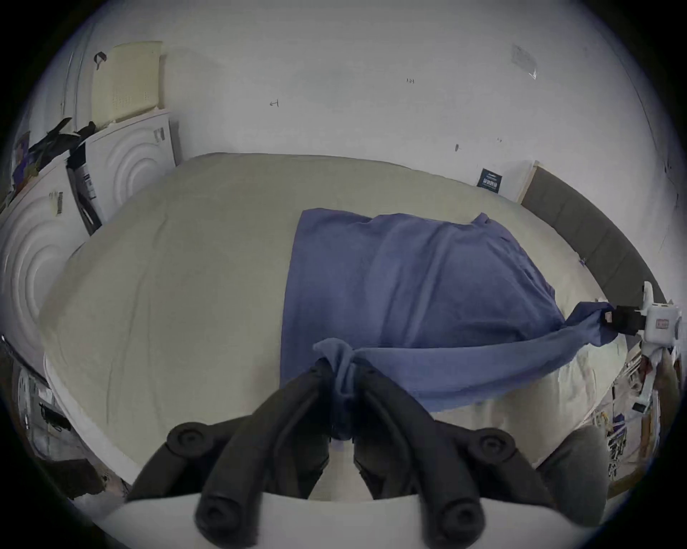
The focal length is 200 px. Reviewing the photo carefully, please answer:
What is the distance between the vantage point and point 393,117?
0.786 meters

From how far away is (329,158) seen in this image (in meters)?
0.840

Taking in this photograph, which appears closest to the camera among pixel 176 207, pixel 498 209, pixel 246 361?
pixel 246 361

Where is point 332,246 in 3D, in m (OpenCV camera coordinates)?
(-0.019, -0.049, 0.336)

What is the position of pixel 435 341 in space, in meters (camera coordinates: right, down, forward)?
(0.122, 0.088, 0.243)

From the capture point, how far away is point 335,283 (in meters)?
0.289

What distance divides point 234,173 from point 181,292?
0.540m

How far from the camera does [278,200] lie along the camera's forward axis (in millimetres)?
455

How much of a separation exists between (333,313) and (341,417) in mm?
176

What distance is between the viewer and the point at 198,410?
148 millimetres

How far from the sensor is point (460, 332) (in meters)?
0.252

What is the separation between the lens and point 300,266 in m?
0.302

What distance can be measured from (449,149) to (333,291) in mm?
1102

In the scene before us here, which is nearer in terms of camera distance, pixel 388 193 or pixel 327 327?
pixel 327 327

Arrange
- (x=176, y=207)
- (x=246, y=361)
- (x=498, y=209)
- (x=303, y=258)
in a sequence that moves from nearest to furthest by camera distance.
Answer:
(x=246, y=361) < (x=303, y=258) < (x=176, y=207) < (x=498, y=209)

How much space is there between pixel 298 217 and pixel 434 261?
11.06 inches

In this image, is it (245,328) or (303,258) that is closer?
(245,328)

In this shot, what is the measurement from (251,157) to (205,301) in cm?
84.7

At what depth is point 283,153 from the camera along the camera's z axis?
2.991 ft

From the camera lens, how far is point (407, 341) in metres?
0.240

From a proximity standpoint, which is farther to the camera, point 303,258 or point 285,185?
point 285,185

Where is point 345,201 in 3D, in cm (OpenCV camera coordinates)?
(0.5, -18.6, 48.7)

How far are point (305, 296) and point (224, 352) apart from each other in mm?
126
